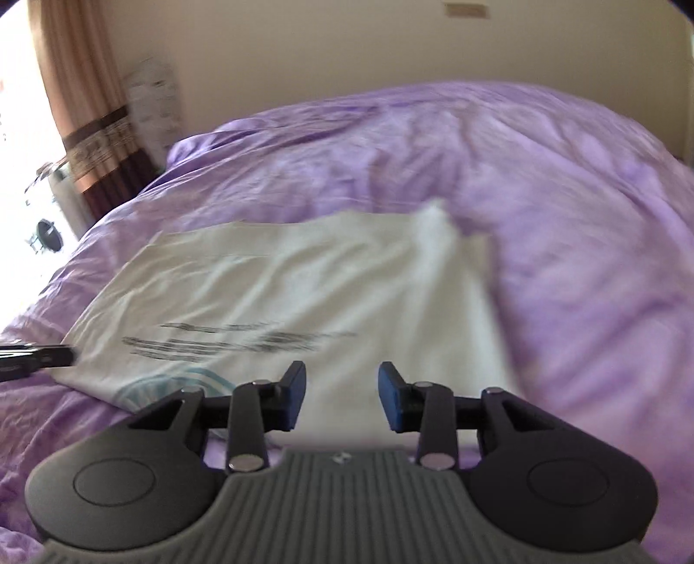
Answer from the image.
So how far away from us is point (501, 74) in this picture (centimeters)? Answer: Maybe 138.1 cm.
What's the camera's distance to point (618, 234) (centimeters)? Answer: I'd say 23.7 cm.
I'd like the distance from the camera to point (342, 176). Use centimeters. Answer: The depth is 52.5 cm.
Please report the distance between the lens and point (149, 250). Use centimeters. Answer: The camera is 47.9 cm from point (149, 250).
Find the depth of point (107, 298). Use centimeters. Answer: About 38.5 cm.
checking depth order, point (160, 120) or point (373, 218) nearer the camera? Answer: Point (373, 218), I think.
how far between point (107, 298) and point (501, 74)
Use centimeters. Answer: They're about 203.1 cm apart.
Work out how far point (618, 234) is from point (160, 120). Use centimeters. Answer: Best guess: 221.6 cm.
